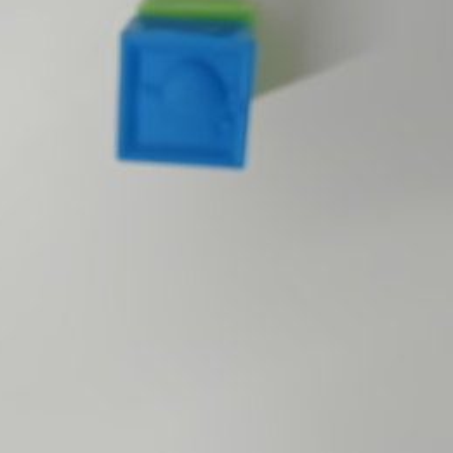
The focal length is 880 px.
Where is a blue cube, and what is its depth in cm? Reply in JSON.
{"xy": [188, 70], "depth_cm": 35.3}
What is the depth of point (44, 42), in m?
0.451
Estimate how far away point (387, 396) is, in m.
0.508
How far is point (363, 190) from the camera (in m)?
0.473
